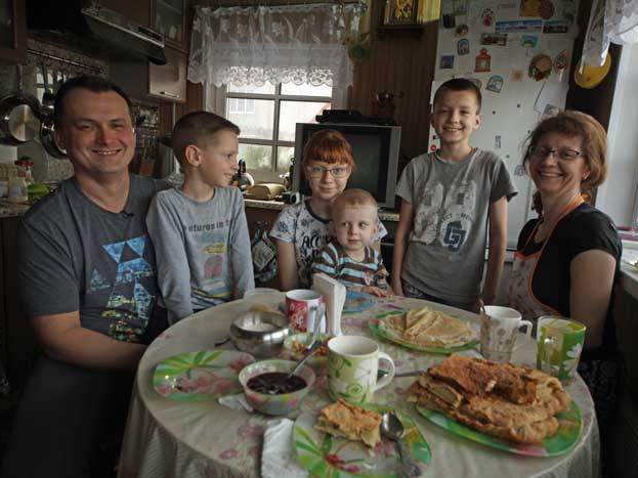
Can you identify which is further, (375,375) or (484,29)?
(484,29)

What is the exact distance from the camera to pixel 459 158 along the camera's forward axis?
5.55ft

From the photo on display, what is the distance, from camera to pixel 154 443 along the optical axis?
672mm

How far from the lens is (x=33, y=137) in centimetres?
282

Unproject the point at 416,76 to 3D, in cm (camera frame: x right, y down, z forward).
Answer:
(74, -124, 329)

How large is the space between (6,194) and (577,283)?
9.34 ft

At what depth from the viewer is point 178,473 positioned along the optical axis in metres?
0.63

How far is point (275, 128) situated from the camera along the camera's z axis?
3.95m

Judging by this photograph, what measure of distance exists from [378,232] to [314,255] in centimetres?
27

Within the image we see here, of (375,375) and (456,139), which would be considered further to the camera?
(456,139)

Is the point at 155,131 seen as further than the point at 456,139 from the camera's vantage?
Yes

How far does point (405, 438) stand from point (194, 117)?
4.19 feet

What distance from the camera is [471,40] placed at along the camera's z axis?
8.72 ft

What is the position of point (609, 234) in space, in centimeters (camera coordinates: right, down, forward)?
(79, -1, 116)

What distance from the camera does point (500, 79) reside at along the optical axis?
8.64 feet

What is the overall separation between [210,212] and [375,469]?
1.08 m

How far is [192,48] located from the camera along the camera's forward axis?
379cm

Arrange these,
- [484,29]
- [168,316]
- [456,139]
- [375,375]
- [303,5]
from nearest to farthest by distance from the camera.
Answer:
[375,375]
[168,316]
[456,139]
[484,29]
[303,5]

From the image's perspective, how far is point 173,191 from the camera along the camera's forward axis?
140 centimetres

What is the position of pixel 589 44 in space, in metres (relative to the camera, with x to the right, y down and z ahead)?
(1.31, -0.94, 2.07)

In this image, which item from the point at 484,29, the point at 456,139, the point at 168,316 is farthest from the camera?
the point at 484,29

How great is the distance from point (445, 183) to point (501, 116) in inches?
49.4

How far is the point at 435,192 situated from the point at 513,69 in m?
1.44
